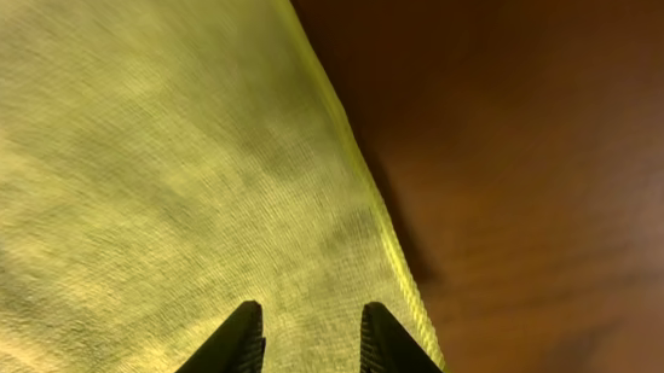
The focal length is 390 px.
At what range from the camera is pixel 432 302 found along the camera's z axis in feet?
0.512

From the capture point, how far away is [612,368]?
17.2 cm

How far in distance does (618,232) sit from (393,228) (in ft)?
0.287

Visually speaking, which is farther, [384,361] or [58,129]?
[58,129]

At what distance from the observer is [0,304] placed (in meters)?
0.139

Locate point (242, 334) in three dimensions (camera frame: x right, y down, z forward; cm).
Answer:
(-1.7, 2.8, 7.4)

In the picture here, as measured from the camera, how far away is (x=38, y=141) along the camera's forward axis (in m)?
0.126

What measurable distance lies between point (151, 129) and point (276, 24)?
0.177 feet

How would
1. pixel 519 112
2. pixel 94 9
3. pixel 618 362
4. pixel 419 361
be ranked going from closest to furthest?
pixel 419 361 < pixel 94 9 < pixel 519 112 < pixel 618 362

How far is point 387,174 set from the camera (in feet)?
0.461

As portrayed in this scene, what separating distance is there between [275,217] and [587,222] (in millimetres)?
118

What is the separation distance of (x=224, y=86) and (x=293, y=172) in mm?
37

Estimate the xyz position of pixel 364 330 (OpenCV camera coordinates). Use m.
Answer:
(0.008, 0.034, 0.092)

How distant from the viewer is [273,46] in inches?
4.96

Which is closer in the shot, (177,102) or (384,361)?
(384,361)

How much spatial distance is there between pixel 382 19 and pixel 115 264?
5.00 inches

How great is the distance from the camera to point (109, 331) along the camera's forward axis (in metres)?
0.146

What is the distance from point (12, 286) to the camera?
138mm

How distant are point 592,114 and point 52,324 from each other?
21.3cm

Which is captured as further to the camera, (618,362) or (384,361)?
(618,362)

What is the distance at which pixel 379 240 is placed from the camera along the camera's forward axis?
0.147 meters

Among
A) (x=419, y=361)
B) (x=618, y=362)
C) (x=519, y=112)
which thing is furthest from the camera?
(x=618, y=362)

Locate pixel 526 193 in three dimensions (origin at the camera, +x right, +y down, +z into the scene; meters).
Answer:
(0.071, 0.003, 0.147)
